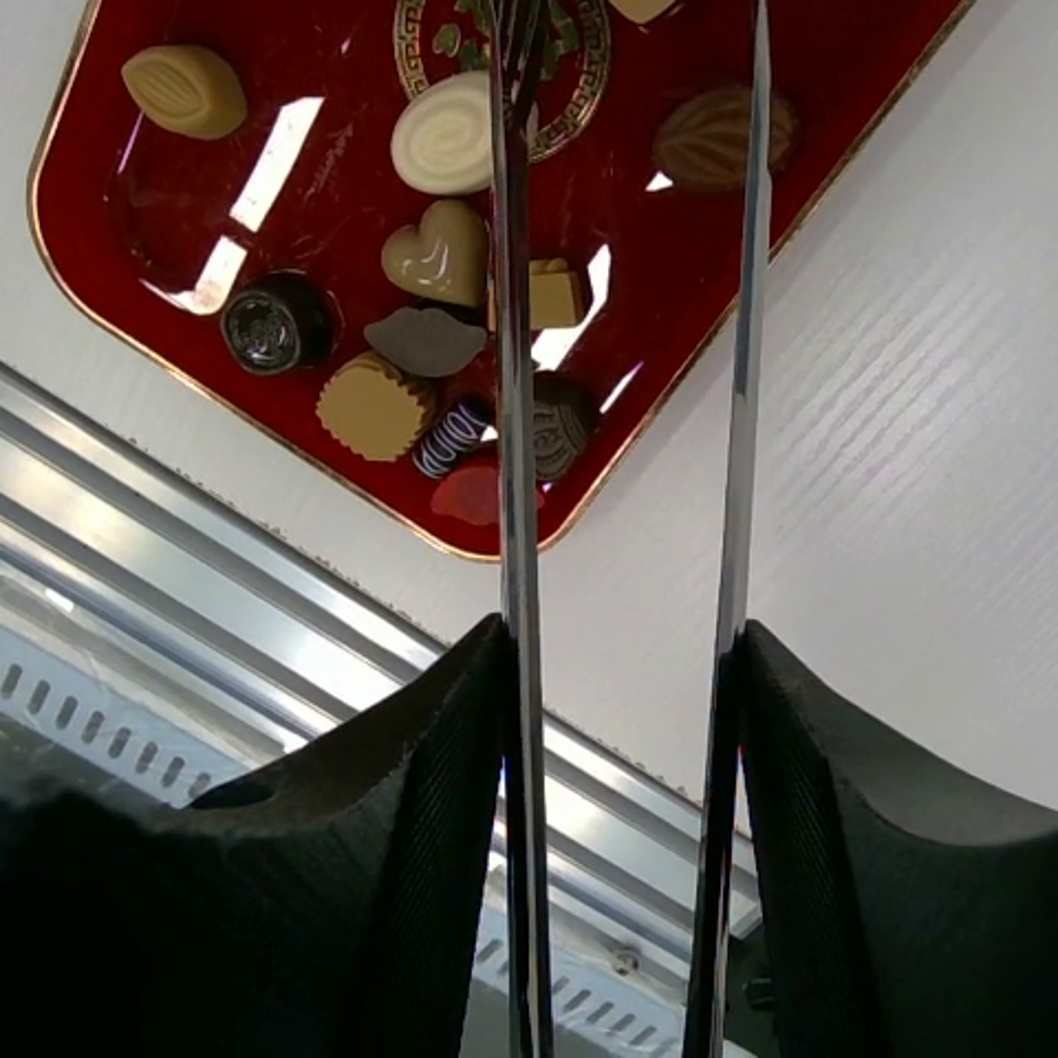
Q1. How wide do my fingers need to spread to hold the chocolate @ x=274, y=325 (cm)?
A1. 2.9 centimetres.

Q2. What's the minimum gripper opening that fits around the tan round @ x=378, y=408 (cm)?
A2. 2.8 centimetres.

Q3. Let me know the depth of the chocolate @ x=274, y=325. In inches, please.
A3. 9.3 inches.

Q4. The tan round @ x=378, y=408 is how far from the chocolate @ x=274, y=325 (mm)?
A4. 36 millimetres.

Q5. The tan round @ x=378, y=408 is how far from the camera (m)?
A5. 0.237 metres.

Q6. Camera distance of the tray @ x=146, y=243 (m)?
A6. 0.241 metres.

